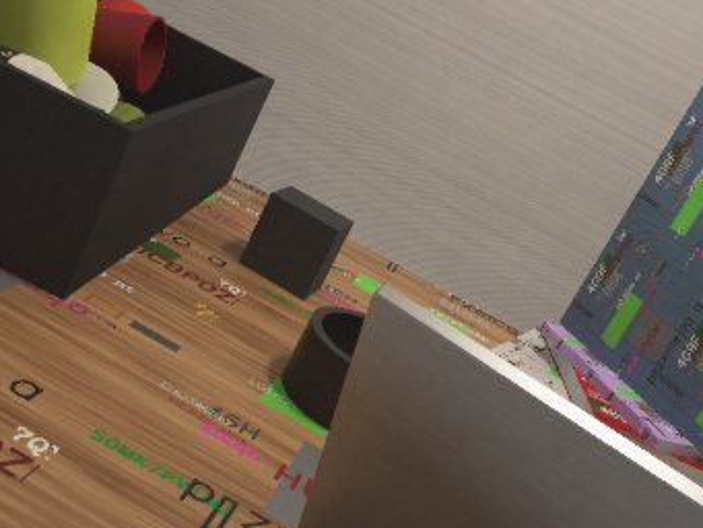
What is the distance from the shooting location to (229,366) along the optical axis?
0.589 meters

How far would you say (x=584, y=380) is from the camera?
76.1 cm

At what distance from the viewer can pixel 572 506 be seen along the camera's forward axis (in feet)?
1.021

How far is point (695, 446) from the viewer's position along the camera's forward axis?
0.708 meters

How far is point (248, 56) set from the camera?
3.684ft

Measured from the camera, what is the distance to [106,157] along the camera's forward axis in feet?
1.753

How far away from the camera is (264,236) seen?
0.739 m

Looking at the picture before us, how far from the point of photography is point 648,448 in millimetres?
699

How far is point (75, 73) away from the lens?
27.01 inches
